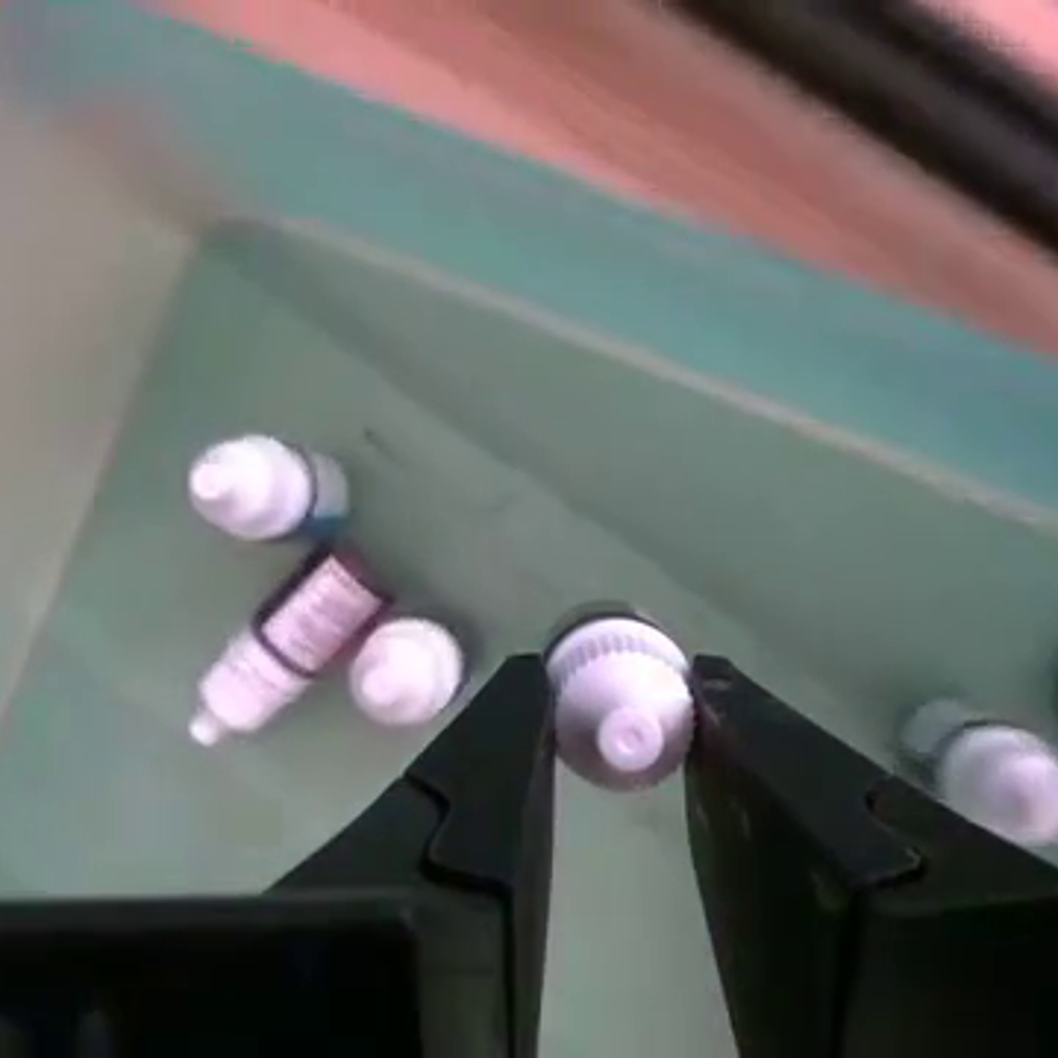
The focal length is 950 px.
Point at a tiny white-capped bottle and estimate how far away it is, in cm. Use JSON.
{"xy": [318, 612], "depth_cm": 18.5}
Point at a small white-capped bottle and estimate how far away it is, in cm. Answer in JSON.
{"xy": [265, 486], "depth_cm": 16.5}
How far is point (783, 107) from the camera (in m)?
0.195
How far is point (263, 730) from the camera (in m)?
0.204
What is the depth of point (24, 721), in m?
0.209
